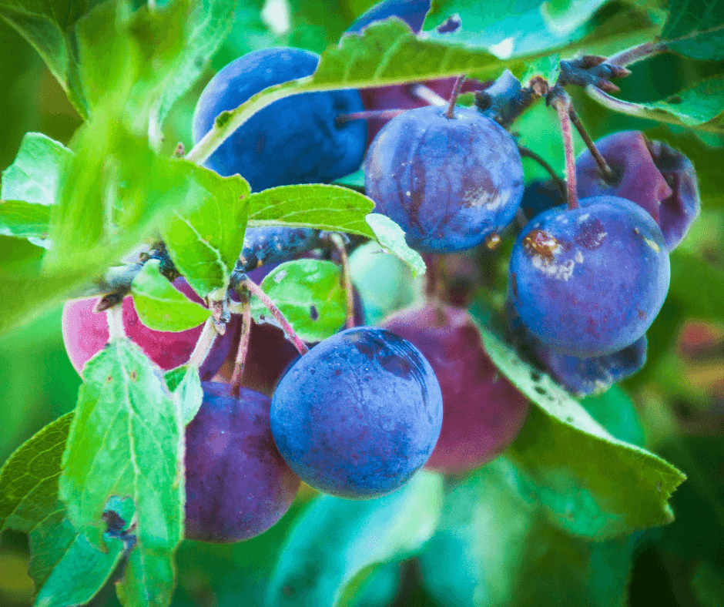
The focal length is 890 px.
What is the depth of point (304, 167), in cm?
14.8
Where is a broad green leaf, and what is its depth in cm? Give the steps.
Position in the image: (580, 461)
Edges: (481, 332), (652, 526)
Span in pixels = √((652 − 481)² + (526 − 332)²) = 259 px
Real span ≈ 4.7 cm
Distance = focal length × real span / span in pixels = 890 × 4.7 / 259 = 16.2 cm
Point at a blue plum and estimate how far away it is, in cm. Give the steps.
Position in the image: (281, 123)
Edges: (201, 94), (363, 154)
Span in pixels = √((363 − 201)² + (154 − 94)²) = 173 px
Real span ≈ 2.8 cm
Distance = focal length × real span / span in pixels = 890 × 2.8 / 173 = 14.4 cm
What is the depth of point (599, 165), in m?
0.14
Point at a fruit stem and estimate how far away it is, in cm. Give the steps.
Position in the image: (568, 142)
Edges: (560, 88), (574, 207)
Span in pixels = √((574 − 560)² + (207 − 88)²) = 120 px
Real span ≈ 1.8 cm
Distance = focal length × real span / span in pixels = 890 × 1.8 / 120 = 13.3 cm
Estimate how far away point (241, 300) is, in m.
0.14
